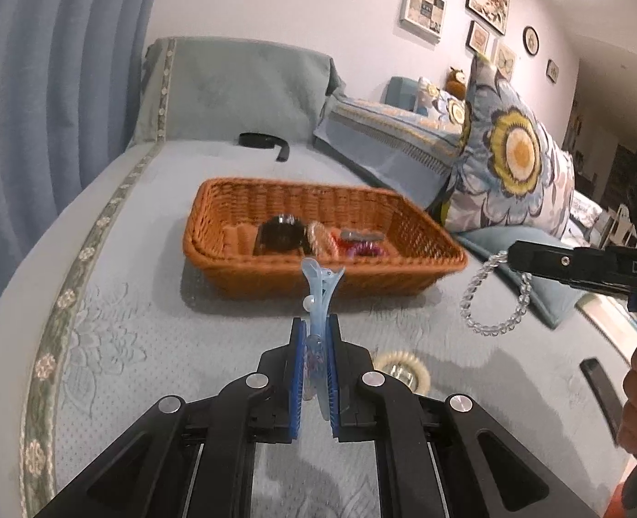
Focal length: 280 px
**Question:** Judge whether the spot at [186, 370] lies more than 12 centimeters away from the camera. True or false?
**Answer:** true

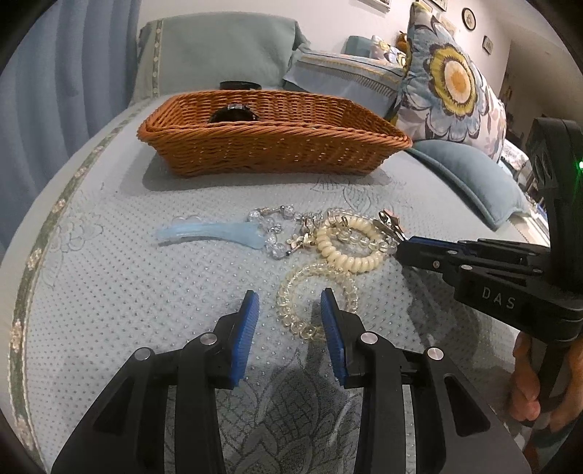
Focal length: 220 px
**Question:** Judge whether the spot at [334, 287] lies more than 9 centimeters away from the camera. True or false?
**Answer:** true

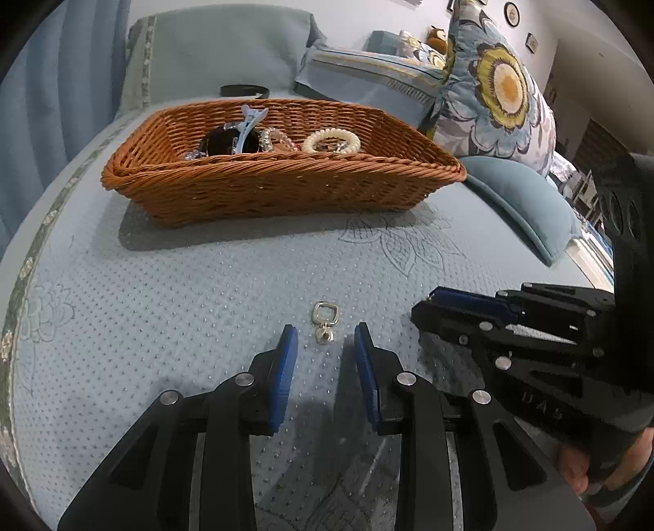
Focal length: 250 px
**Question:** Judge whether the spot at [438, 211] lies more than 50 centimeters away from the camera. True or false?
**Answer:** false

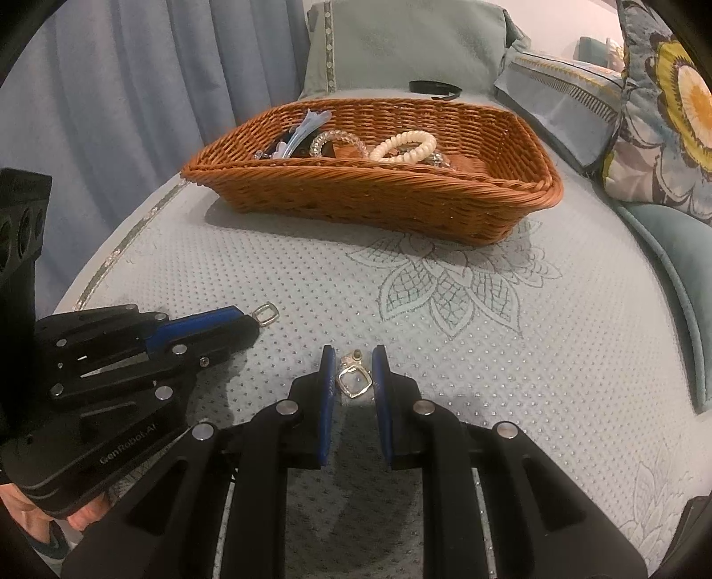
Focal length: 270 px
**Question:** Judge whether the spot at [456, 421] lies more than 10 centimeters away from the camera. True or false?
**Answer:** false

